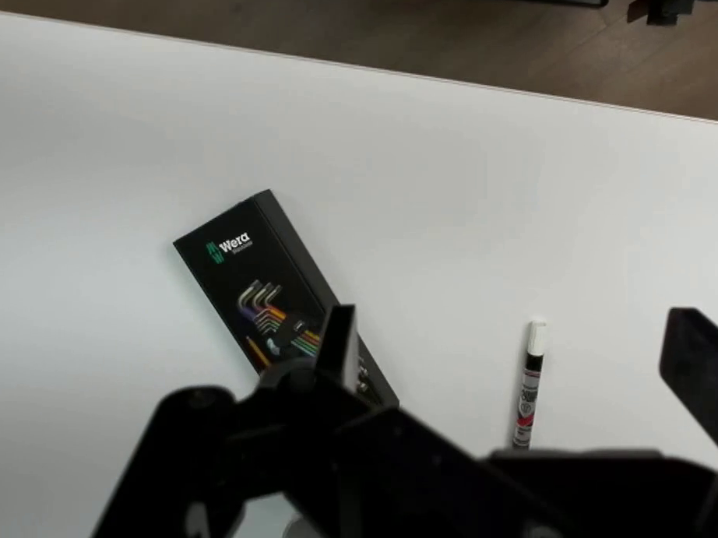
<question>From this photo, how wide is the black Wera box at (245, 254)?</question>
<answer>10.0 cm</answer>
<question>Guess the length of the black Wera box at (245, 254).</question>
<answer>14.9 cm</answer>
